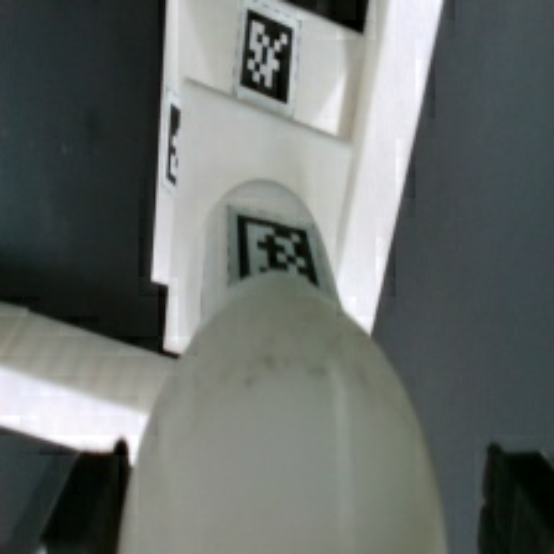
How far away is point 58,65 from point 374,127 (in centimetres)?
14.3

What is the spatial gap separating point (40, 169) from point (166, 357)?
81 mm

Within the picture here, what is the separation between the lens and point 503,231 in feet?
0.68

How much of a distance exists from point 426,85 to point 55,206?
7.29 inches

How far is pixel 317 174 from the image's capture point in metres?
0.14

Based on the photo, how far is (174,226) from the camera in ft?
0.44

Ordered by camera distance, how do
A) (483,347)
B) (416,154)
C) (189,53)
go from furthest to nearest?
(483,347), (416,154), (189,53)

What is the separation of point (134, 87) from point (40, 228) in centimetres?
6.6

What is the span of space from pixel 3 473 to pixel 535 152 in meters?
0.32

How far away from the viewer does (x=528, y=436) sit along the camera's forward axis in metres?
0.24

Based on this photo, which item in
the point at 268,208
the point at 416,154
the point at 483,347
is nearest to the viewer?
the point at 268,208

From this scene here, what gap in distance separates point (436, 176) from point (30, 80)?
197 mm

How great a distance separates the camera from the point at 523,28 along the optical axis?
183 mm

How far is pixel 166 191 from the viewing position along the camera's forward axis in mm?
187

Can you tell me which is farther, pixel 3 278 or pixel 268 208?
pixel 3 278

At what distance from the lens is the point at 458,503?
9.99 inches

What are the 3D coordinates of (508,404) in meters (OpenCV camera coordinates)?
(0.137, 0.045, 0.236)

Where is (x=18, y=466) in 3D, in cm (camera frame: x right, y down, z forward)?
(-15.7, 6.5, 23.4)

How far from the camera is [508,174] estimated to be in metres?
0.20

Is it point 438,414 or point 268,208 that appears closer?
point 268,208

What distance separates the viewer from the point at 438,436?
240 millimetres

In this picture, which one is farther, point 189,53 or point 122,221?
point 122,221

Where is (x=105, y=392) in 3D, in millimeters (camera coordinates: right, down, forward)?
(-86, 33, 193)
